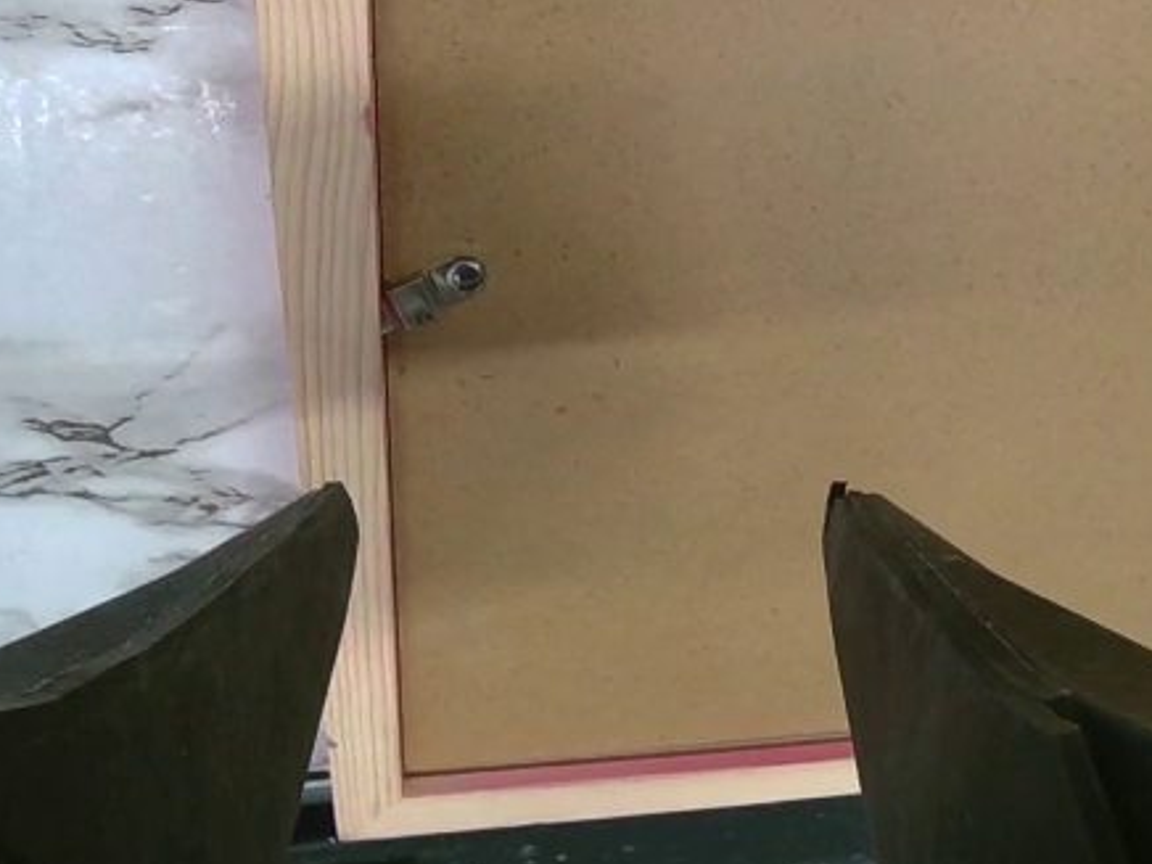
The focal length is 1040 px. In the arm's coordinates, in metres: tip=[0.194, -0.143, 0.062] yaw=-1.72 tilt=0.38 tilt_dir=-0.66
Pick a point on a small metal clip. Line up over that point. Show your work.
Small metal clip: at (413, 302)
Spot straight below the gripper: (556, 357)
Offset right in the picture: about -0.024 m
Offset up in the picture: about 0.015 m
Picture right, in the arm's axes = (cos(yaw), sin(yaw)) = (cos(-1.72), sin(-1.72)) = (-0.149, -0.989)
Picture up, in the arm's axes = (-sin(yaw), cos(yaw)) = (0.989, -0.149)
Move = offset right * picture right + offset up * picture up = -0.024 * (-0.149, -0.989) + 0.015 * (0.989, -0.149) = (0.018, 0.022) m
Target = tip + move = (0.194, -0.143) + (0.018, 0.022) = (0.212, -0.121) m
Distance to move = sqrt(0.018^2 + 0.022^2) = 0.028 m
Lined up before the move (within 0.02 m)? 0.028 >= 0.02, so no
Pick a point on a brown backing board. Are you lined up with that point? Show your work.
Brown backing board: at (965, 130)
Spot straight below the gripper: (556, 357)
Offset right in the picture: about 0.073 m
Offset up in the picture: about 0.037 m
Picture right, in the arm's axes = (cos(yaw), sin(yaw)) = (cos(-1.72), sin(-1.72)) = (-0.149, -0.989)
Picture up, in the arm's axes = (-sin(yaw), cos(yaw)) = (0.989, -0.149)
Move = offset right * picture right + offset up * picture up = 0.073 * (-0.149, -0.989) + 0.037 * (0.989, -0.149) = (0.026, -0.078) m
Target = tip + move = (0.194, -0.143) + (0.026, -0.078) = (0.220, -0.221) m
Distance to move = sqrt(0.026^2 + (-0.078)^2) = 0.082 m
Lined up (within 0.02 m)? 0.082 >= 0.02, so no
